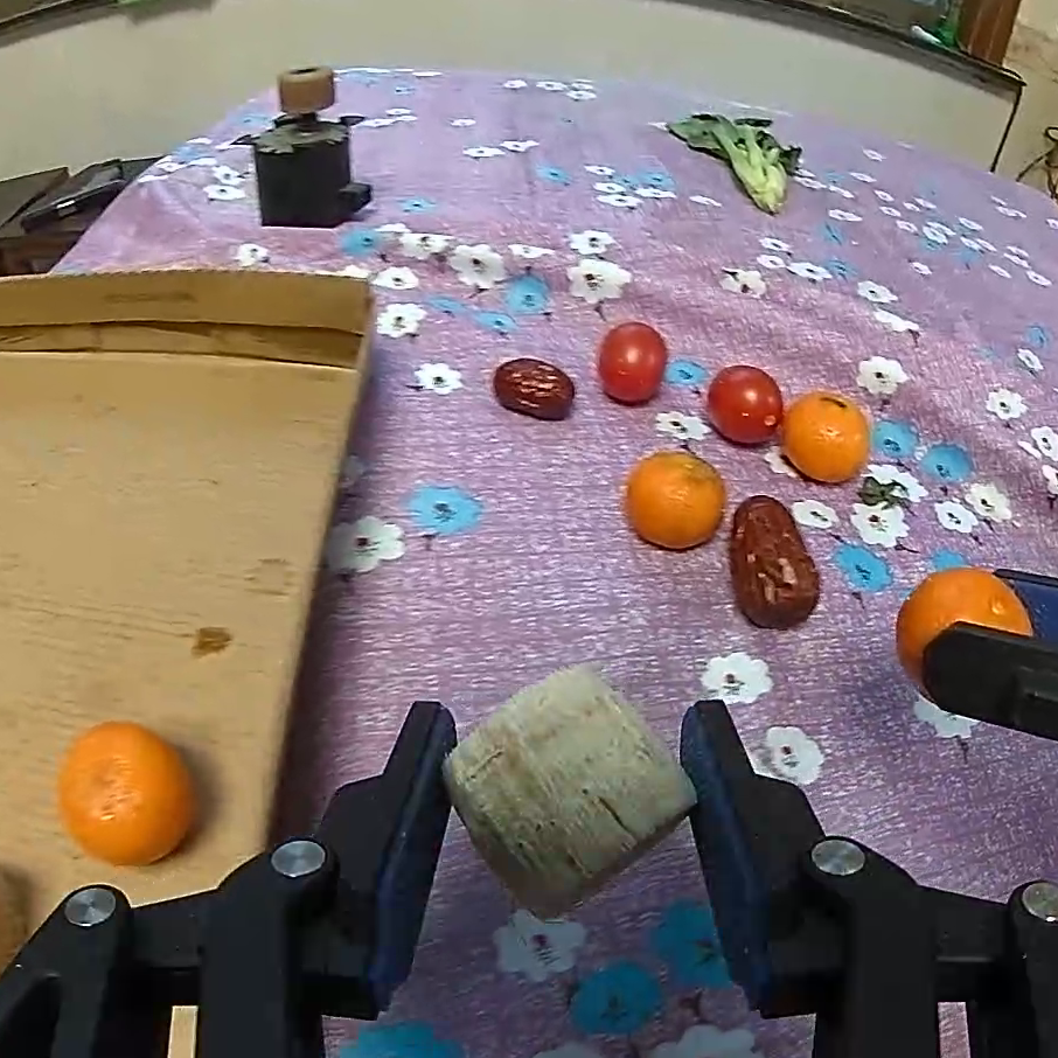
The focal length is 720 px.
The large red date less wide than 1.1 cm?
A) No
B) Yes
A) No

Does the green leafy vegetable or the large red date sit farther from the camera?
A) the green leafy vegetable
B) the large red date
A) the green leafy vegetable

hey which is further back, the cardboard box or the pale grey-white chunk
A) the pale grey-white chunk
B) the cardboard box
B) the cardboard box

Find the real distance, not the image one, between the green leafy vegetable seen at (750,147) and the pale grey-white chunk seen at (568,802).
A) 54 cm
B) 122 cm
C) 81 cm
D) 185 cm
A) 54 cm

